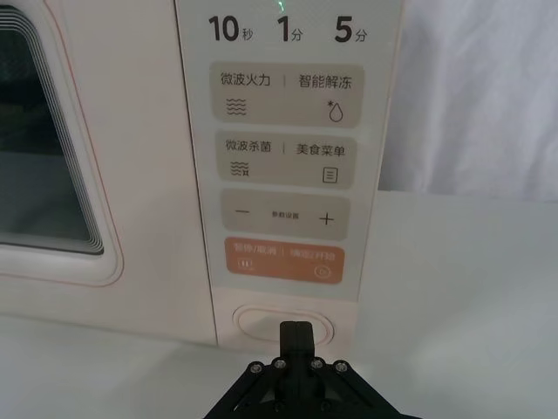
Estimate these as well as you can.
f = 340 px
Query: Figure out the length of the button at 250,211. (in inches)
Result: 2.3 inches
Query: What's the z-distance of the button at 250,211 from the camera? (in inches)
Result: 6.3 inches
